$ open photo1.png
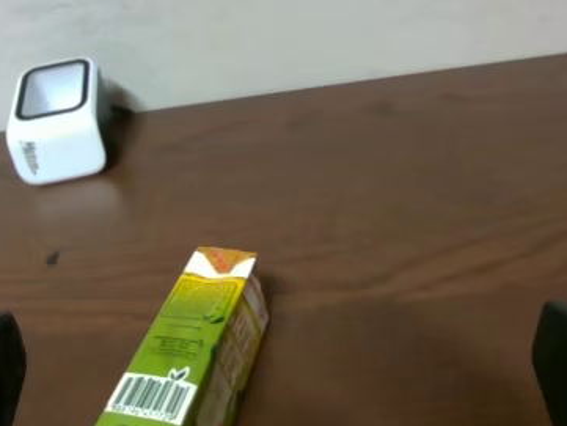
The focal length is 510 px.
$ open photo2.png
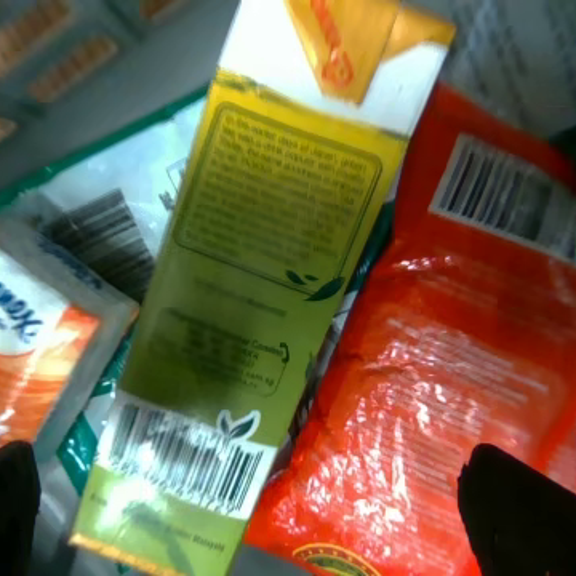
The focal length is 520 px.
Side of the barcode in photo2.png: right.
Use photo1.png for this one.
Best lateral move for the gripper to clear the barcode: right.
